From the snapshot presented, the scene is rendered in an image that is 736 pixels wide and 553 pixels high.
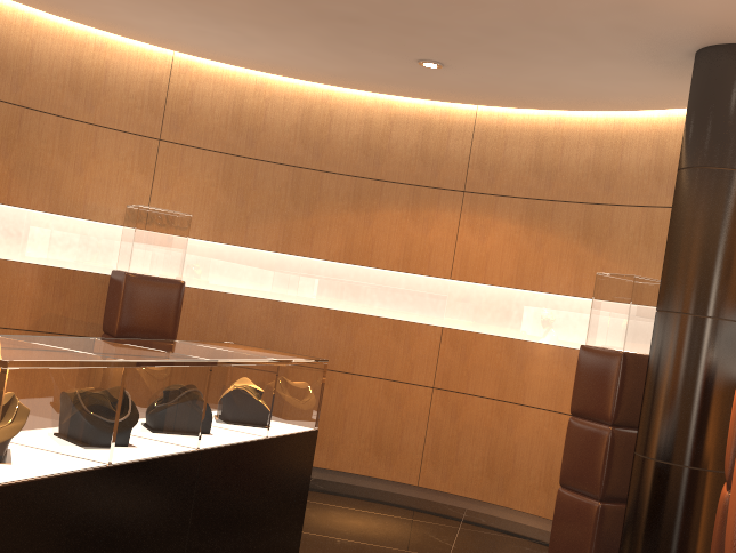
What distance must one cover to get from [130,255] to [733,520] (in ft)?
19.4

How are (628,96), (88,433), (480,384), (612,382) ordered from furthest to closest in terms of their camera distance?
(480,384)
(628,96)
(612,382)
(88,433)

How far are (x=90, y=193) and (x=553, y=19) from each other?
13.6 feet

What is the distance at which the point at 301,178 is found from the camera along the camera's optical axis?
343 inches

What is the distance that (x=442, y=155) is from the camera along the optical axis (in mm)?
8558

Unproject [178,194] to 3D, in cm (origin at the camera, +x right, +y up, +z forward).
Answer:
(-155, 67, 849)

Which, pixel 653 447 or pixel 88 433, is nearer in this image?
pixel 88 433

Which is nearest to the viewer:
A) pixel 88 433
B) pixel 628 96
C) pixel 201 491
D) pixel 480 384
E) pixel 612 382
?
pixel 88 433

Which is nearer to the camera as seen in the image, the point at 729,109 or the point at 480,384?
the point at 729,109

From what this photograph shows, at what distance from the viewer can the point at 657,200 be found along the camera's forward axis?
7447mm

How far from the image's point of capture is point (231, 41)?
767 cm

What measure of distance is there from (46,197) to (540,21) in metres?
4.18

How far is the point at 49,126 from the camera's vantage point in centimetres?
797

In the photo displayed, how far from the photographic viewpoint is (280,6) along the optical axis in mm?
6469

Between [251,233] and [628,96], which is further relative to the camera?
[251,233]

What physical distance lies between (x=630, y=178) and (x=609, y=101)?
637 millimetres

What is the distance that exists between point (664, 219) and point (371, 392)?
285 cm

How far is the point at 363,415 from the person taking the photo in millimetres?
8584

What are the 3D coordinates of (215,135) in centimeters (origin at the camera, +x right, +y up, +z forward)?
(-127, 117, 857)

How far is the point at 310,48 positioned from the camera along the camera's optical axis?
24.4 ft

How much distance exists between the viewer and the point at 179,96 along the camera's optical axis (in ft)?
27.8

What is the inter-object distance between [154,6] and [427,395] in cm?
371

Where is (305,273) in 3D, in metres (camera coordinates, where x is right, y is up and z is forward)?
(-0.53, 0.02, 8.69)
